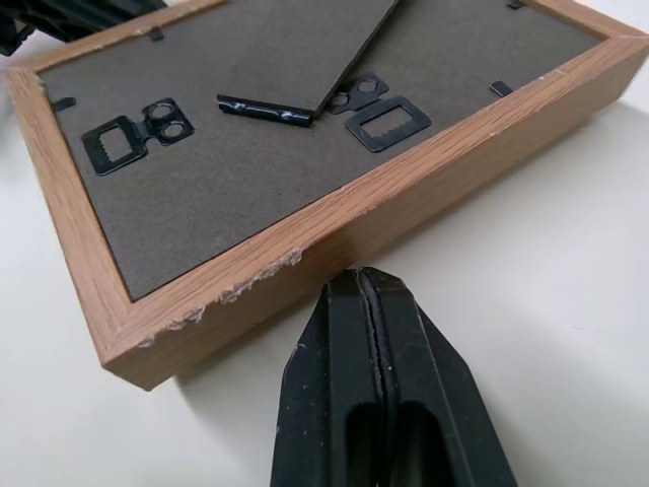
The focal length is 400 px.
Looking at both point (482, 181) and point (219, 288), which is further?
point (482, 181)

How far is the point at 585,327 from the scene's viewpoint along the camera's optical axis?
99 mm

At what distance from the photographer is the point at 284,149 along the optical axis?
0.346 feet

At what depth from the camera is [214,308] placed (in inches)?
3.14

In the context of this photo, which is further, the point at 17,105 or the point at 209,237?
the point at 17,105

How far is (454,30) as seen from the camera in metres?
0.126

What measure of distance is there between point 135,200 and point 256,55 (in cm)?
6.3

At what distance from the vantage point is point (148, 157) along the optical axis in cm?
10.8

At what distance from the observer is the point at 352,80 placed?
0.119 meters

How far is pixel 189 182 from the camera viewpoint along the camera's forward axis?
101 millimetres

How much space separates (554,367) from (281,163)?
83 millimetres

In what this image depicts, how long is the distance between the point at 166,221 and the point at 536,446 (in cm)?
9.7

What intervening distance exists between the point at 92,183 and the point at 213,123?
0.036 m

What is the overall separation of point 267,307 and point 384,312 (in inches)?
1.22

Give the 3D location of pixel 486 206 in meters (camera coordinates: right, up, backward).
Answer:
(0.051, 0.011, -0.121)

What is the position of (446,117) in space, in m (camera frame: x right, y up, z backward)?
(0.034, 0.033, -0.105)

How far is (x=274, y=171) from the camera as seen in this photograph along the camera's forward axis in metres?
0.101

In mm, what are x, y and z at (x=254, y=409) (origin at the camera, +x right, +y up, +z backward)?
(-16, -40, -96)

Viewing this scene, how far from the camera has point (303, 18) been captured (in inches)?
5.21
